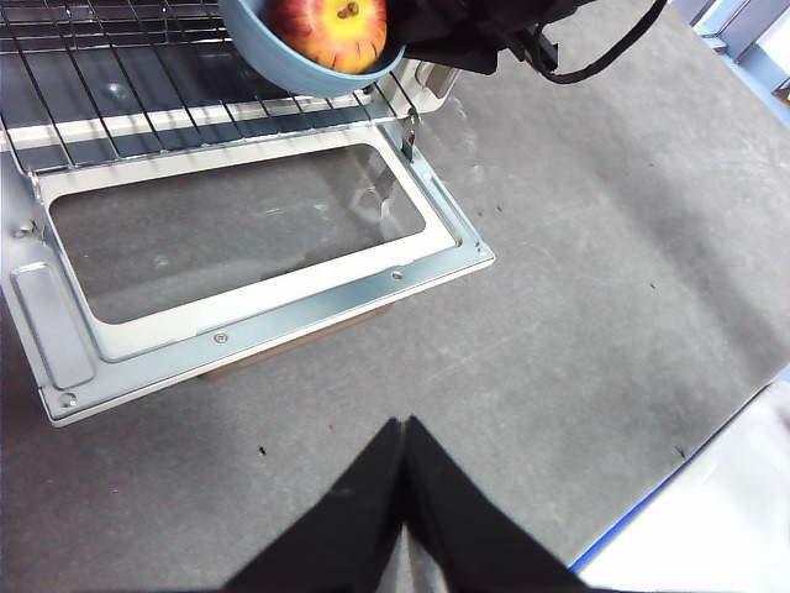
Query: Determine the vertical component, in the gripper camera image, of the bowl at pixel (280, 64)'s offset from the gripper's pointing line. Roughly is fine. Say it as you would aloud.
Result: Eight centimetres up
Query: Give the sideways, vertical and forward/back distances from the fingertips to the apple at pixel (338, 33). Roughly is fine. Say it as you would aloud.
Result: Four centimetres left; ten centimetres up; twenty-five centimetres forward
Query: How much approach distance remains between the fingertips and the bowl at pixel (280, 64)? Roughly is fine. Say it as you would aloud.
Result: Twenty-four centimetres
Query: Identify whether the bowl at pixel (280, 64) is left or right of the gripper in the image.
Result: Left
